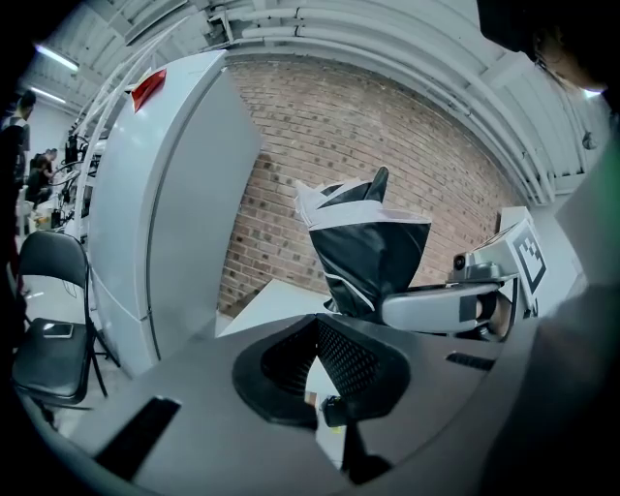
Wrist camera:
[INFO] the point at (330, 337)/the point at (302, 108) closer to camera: the point at (330, 337)
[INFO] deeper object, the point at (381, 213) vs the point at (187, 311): the point at (187, 311)
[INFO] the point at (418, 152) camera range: 0.78 m
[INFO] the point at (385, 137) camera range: 0.77 m
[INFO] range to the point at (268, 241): 0.84 m
